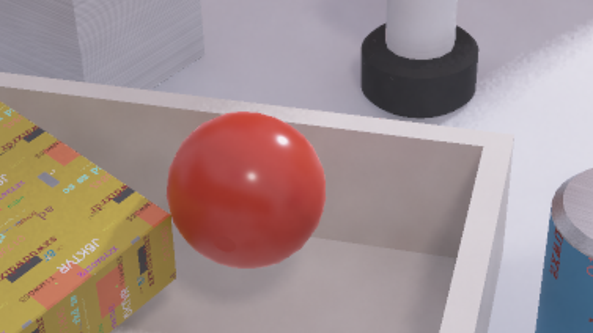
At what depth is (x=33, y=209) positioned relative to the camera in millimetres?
524

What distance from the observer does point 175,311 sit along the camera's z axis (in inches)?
23.19

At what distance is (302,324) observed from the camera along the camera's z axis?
22.82 inches

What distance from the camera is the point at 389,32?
72.2 cm

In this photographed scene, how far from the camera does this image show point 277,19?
32.89 inches
